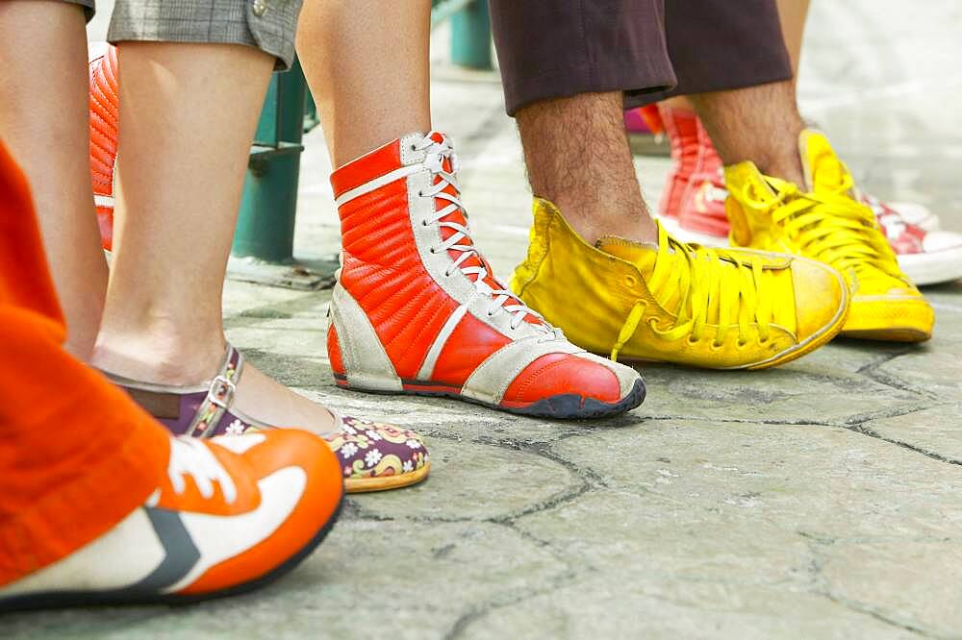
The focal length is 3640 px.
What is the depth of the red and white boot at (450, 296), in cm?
255.3
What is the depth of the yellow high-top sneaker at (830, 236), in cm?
292.0
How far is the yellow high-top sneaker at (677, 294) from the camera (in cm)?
271.4
